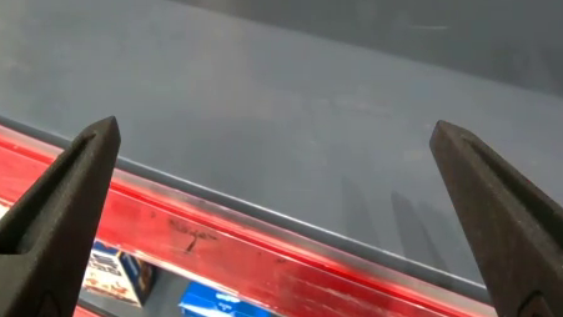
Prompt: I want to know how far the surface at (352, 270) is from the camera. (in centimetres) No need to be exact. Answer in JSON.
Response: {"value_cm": 17}

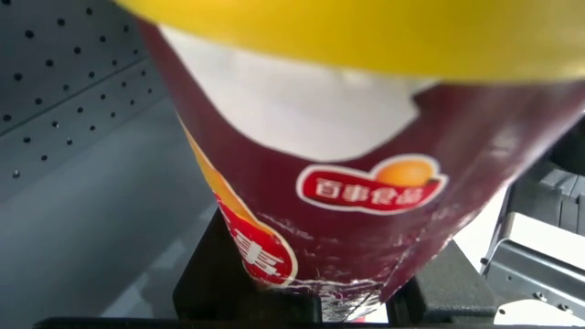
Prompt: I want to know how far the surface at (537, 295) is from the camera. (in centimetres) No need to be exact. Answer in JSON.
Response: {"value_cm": 38}

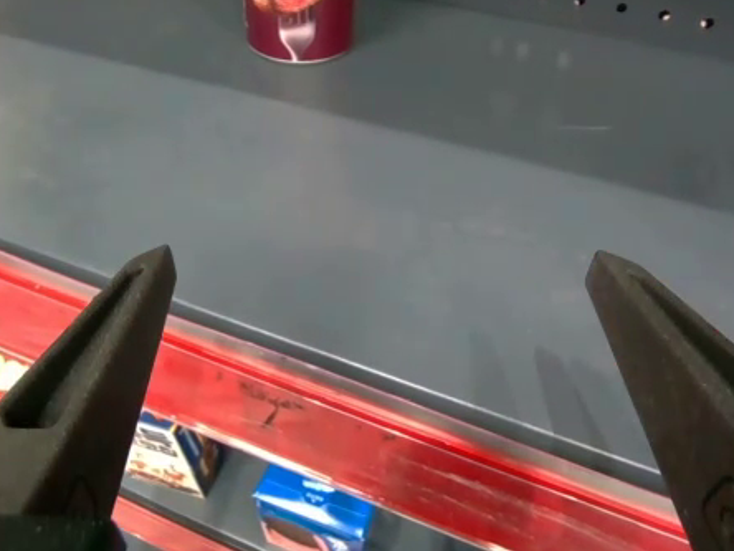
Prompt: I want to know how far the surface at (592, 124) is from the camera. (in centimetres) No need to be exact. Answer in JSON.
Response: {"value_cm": 28}

